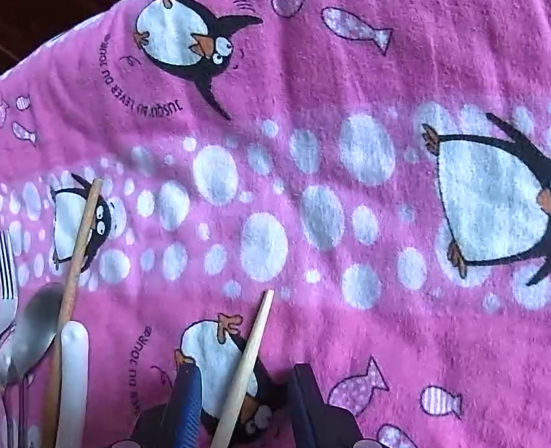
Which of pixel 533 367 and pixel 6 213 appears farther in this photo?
pixel 6 213

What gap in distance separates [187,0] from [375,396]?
0.16 meters

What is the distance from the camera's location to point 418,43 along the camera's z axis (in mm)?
115

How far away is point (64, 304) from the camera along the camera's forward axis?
169 mm

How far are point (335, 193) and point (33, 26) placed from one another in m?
1.04

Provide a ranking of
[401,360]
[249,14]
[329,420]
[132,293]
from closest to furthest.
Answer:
[329,420]
[401,360]
[249,14]
[132,293]

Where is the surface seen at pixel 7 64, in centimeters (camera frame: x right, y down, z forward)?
(-76.2, -50.6, 88.1)

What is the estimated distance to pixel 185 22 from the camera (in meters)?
0.14

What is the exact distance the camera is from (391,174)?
12.5 centimetres

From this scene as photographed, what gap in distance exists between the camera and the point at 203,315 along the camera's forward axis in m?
0.14

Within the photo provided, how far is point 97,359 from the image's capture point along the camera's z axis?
0.15 meters

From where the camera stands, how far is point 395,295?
118mm

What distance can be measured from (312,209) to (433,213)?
0.137 feet

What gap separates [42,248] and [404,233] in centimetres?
18.9

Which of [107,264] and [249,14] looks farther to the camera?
[107,264]

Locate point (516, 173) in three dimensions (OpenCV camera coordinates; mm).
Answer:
(76, -18, 106)

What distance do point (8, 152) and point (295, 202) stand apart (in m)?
0.19

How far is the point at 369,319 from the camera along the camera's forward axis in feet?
0.39

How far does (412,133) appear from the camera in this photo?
4.77 inches

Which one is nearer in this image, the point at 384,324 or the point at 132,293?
the point at 384,324

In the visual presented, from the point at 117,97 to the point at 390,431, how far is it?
0.17 metres

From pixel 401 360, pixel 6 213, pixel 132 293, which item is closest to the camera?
pixel 401 360

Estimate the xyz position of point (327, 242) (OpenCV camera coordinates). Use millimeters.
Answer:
(18, 6, 131)
